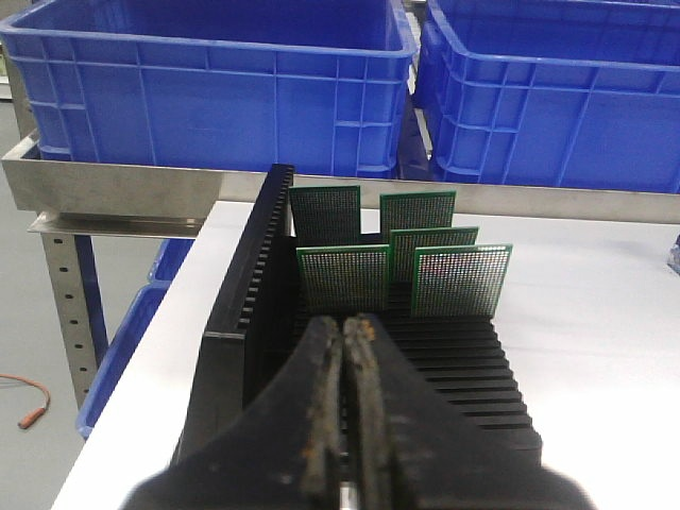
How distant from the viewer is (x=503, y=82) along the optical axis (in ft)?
1.744

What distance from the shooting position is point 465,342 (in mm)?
353

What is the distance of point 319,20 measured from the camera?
781mm

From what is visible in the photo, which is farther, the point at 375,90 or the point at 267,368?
the point at 375,90

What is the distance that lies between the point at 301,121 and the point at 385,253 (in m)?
0.269

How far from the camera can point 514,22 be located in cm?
76.4

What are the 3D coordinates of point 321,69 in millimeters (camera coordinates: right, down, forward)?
(-19, -164, 524)

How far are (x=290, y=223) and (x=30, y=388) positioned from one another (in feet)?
3.632

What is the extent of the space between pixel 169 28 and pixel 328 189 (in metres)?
0.515

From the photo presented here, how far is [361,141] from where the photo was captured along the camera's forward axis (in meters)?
0.575

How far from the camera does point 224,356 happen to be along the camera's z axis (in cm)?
25.1

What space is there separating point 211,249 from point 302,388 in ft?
1.445

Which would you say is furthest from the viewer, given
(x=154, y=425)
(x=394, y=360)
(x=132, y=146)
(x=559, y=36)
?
(x=559, y=36)

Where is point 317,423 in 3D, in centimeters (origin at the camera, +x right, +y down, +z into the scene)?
(-0.3, 2.6, 7.1)

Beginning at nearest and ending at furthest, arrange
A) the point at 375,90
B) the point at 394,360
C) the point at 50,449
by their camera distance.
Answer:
the point at 394,360 < the point at 375,90 < the point at 50,449

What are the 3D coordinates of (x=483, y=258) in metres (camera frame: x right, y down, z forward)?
(0.091, 0.016, 0.334)

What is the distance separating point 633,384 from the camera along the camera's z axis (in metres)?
0.376

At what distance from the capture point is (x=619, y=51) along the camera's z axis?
0.791m

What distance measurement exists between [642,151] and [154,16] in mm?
676

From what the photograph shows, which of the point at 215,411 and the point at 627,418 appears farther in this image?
the point at 627,418

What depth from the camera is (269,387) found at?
0.274 ft

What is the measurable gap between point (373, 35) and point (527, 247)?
419mm

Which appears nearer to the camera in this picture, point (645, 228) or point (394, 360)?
point (394, 360)
